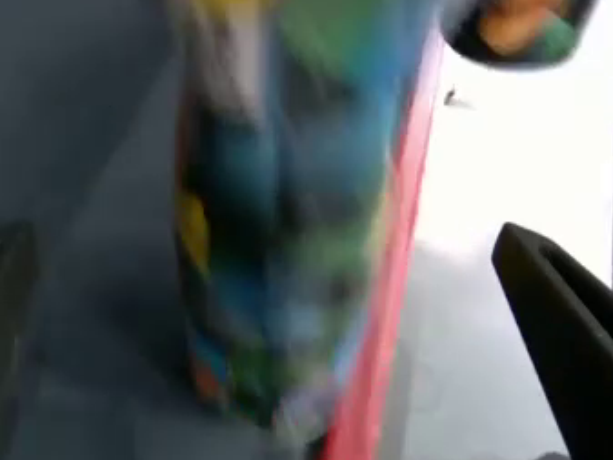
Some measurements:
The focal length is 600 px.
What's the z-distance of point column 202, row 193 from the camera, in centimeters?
14.6 cm

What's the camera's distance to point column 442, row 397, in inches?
50.0 in

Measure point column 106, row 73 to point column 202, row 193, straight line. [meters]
0.261 m

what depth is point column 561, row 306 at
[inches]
4.4 in

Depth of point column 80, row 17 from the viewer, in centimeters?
40.9 cm

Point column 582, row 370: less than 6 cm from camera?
No

